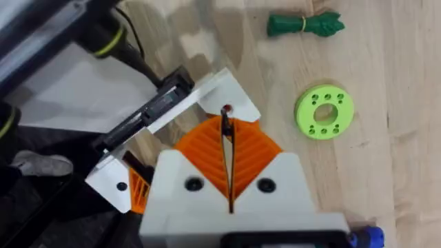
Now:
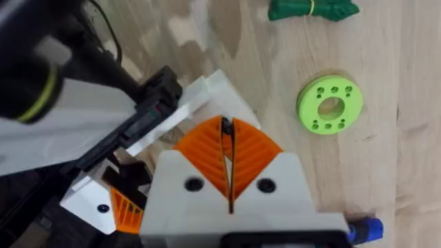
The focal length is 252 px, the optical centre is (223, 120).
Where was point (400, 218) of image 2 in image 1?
[401, 227]
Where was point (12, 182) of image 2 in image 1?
[16, 204]
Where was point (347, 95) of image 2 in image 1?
[339, 102]
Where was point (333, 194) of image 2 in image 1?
[333, 201]
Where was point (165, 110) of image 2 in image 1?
[180, 93]
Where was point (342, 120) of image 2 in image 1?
[337, 125]
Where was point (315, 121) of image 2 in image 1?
[312, 126]
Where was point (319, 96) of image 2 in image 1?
[314, 103]
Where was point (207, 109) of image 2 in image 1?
[214, 97]
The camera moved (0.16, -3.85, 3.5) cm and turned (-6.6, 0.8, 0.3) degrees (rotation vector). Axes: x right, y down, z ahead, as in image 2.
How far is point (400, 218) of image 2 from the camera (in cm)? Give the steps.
Same point in image 1: (401, 227)
Lens distortion: small
Without the rotation = (401, 227) rotated by (6.6, -0.8, -0.3) degrees = (389, 193)
Parallax in y = 193 - 218 = -25 px
Pixels from centre = 193 - 120 = 73 px
Depth = (focal length * move down - pixels from centre * move ahead) / parallax = (252 * (-3.85) - 73 * 3.5) / (-25) = (-970.2 - 255.5) / (-25) = -1225.7 / (-25) = 49.0 cm
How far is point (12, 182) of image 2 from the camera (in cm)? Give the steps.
Same point in image 1: (16, 204)
Lens distortion: small
Without the rotation = (16, 204) rotated by (6.6, -0.8, -0.3) degrees = (17, 175)
Parallax in y = 175 - 182 = -7 px, too small to triangulate
Estimated depth ~ 152.4 cm
